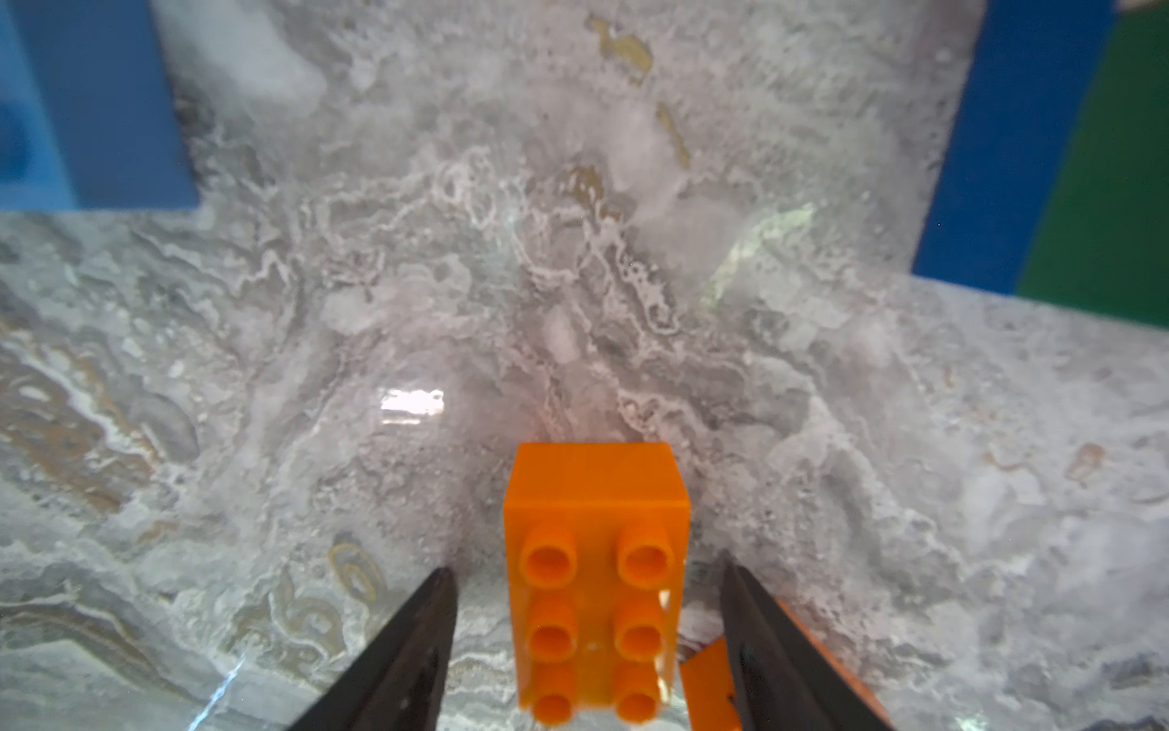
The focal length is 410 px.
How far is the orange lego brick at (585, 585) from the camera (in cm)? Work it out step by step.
Actual size: about 3.2 cm
Edge pixels: (509, 585), (683, 585)
Apparent size = 683 - 509 = 174 px
Distance from the camera = focal length * actual size / apparent size = 410 * 3.2 / 174 = 7.5 cm
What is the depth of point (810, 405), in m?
0.085
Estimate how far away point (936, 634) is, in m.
0.106
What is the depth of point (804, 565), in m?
0.098
